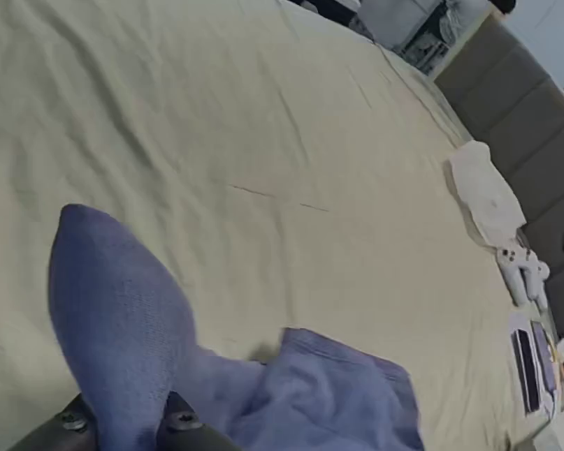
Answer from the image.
3D dist the surface at (89, 8) to the surface at (198, 328) = 49 cm
the surface at (89, 8) z-depth = 49 cm
the surface at (44, 16) depth value = 42 cm
the surface at (198, 328) vs the surface at (437, 193) farther = The surface at (437, 193)
the surface at (11, 121) observed depth = 31 cm
the surface at (117, 56) compared to the surface at (26, 415), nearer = The surface at (26, 415)
Euclidean distance the surface at (26, 415) to the surface at (437, 193) = 81 cm
